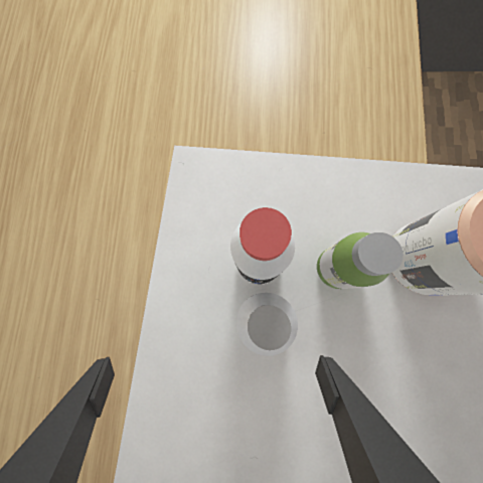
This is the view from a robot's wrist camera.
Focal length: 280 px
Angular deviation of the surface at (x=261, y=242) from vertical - 90°
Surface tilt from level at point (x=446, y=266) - 90°
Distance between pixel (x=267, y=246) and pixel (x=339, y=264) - 10 cm
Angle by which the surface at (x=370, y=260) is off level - 0°
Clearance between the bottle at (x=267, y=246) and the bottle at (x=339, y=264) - 4 cm
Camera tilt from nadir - 11°
